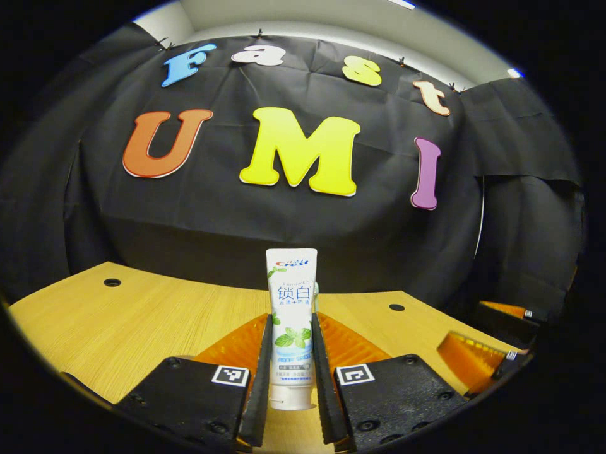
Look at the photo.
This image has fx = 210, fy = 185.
Operator: More than 25 centimeters between the camera and point (272, 181)? True or false?
Robot: true
Operator: I'm trying to tell which is farther from the camera, the toothpaste at (291, 328) or point (418, 138).
Robot: point (418, 138)
Operator: For this image, determine the depth of point (177, 118).
Robot: 46.2 centimeters
Operator: At what distance from the camera does point (409, 246) appear?
Robot: 61.9 centimeters
Operator: How far away from the viewer does point (406, 168) sit?
Robot: 60.0 centimeters
Operator: Give me the direct distance from point (409, 246) to the toothpaste at (291, 328).
Robot: 62.6 centimeters
Operator: what is distance of point (376, 255) to the camera
Robot: 60.5 centimeters
Operator: what is distance of point (391, 258) to the camera
Robot: 61.5 centimeters
